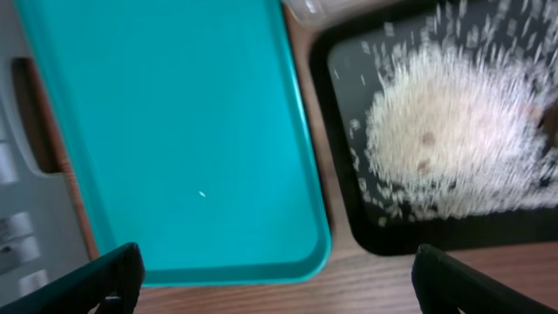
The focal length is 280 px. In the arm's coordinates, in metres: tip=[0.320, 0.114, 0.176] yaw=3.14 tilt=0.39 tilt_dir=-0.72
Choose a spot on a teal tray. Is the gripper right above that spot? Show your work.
Teal tray: at (167, 71)
Spot straight below the gripper: (333, 162)
Gap right in the picture ≈ -0.178 m
Gap up in the picture ≈ 0.086 m
Picture right, in the arm's axes = (cos(yaw), sin(yaw)) = (cos(3.14), sin(3.14)) = (-1.000, 0.002)
Picture up, in the arm's axes = (-sin(yaw), cos(yaw)) = (-0.002, -1.000)
Move = gap right × picture right + gap up × picture up = -0.178 × (-1.000, 0.002) + 0.086 × (-0.002, -1.000) = (0.178, -0.086) m
Target = tip + move = (0.320, 0.114) + (0.178, -0.086) = (0.498, 0.028) m
Length of the move = √(0.178² + (-0.086)²) = 0.198 m
Lined up (within 0.02 m)? 0.198 ≥ 0.02, so no
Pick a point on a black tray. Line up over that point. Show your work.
Black tray: at (516, 227)
Spot straight below the gripper: (333, 162)
Gap right in the picture ≈ 0.140 m
Gap up in the picture ≈ -0.040 m
Picture right, in the arm's axes = (cos(yaw), sin(yaw)) = (cos(3.14), sin(3.14)) = (-1.000, 0.002)
Picture up, in the arm's axes = (-sin(yaw), cos(yaw)) = (-0.002, -1.000)
Move = gap right × picture right + gap up × picture up = 0.140 × (-1.000, 0.002) + (-0.040) × (-0.002, -1.000) = (-0.140, 0.040) m
Target = tip + move = (0.320, 0.114) + (-0.140, 0.040) = (0.180, 0.154) m
Length of the move = √((-0.140)² + 0.040²) = 0.146 m
Lined up before the move (within 0.02 m)? 0.146 ≥ 0.02, so no
